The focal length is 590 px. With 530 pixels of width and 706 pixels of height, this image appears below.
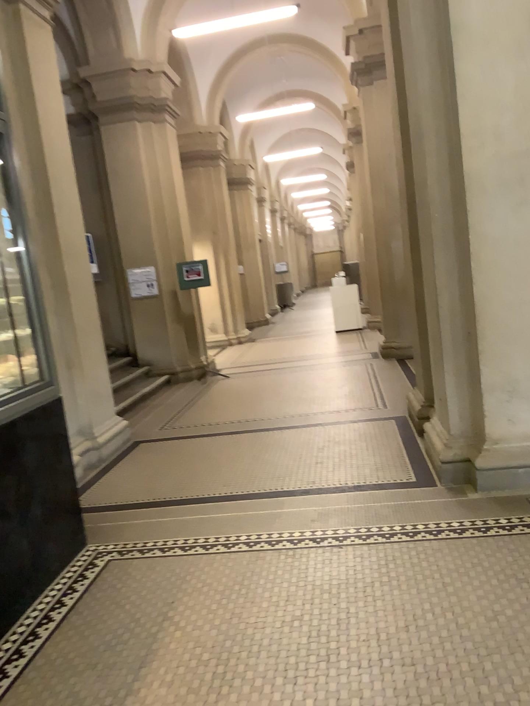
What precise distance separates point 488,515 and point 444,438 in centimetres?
70

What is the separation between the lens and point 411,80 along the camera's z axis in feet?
11.9

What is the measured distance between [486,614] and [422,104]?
9.27ft

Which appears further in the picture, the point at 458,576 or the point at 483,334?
the point at 483,334

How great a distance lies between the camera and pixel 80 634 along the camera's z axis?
8.55 ft

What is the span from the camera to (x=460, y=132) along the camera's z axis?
342cm

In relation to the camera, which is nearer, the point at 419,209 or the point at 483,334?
the point at 483,334

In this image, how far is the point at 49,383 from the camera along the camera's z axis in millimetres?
3418

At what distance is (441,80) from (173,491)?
320 cm

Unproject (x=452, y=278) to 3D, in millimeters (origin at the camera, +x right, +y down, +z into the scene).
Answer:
(1149, -446, 3609)

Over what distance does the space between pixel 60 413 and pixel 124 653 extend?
1.51 meters

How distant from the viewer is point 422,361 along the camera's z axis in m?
4.19

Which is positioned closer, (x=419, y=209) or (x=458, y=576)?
(x=458, y=576)

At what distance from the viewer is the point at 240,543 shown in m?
3.29

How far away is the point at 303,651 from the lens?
89.8 inches

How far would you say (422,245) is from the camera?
3.79 meters

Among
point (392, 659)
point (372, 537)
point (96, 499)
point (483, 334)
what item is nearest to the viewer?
point (392, 659)

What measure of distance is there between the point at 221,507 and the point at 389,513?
3.60 ft

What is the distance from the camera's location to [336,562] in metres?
2.94

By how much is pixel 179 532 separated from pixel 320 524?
0.86m

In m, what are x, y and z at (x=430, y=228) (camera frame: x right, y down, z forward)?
(1.03, -0.76, 3.66)

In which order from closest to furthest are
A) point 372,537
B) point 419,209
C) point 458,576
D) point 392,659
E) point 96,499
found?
1. point 392,659
2. point 458,576
3. point 372,537
4. point 419,209
5. point 96,499

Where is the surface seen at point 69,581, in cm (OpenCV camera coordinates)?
(-103, 121, 306)
